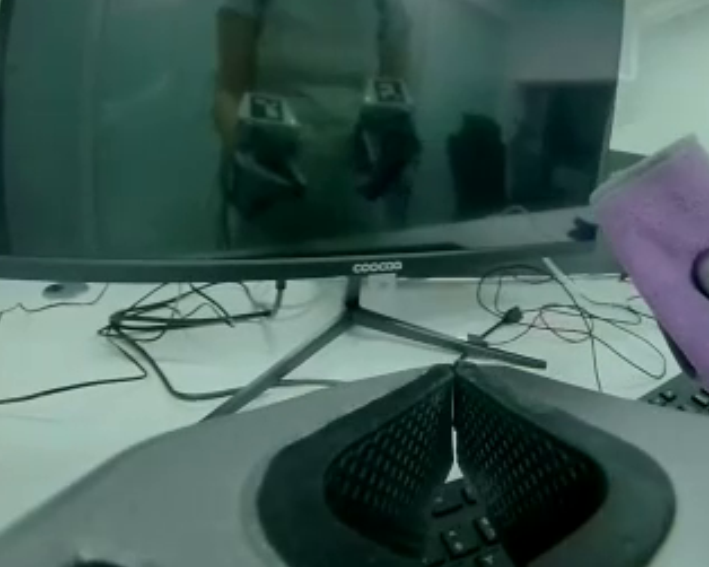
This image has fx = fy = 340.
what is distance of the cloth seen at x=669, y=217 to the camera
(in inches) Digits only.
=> 4.2
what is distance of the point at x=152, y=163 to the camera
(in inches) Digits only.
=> 8.7
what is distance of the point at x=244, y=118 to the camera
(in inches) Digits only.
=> 8.8
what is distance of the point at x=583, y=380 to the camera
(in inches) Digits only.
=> 11.7
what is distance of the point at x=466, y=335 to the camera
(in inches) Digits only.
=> 15.5
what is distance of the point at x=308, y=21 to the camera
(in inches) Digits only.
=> 8.0
